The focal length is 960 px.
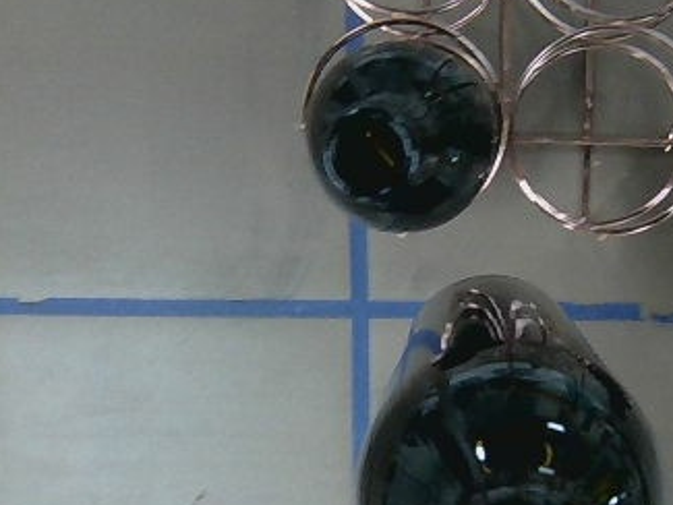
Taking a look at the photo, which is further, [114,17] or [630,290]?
[114,17]

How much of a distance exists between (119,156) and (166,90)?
45mm

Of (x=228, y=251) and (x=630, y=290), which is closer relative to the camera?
(x=630, y=290)

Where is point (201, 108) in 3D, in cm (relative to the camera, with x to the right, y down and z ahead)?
(-7.1, -7.6, 53.5)

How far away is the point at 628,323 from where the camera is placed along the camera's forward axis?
504 millimetres

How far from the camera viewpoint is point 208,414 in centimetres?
54.8

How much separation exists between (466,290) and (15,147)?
32.0 cm

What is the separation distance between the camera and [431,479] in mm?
202

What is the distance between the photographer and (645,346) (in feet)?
1.653

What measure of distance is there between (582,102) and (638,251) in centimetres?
8.5

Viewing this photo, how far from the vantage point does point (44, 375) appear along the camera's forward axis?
56.1 centimetres

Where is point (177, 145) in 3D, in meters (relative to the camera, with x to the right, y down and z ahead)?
(-0.084, -0.057, 0.539)

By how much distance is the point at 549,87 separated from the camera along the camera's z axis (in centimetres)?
50.1

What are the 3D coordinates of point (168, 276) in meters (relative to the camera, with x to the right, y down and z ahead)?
(-0.091, 0.014, 0.545)

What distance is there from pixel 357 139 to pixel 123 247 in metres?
0.309

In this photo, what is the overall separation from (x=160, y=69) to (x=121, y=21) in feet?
0.104

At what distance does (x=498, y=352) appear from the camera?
0.228 meters

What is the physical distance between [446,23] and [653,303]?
0.185 meters

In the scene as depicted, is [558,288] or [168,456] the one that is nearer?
[558,288]

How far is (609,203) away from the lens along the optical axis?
50.0 centimetres

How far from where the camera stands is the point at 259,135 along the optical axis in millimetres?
531
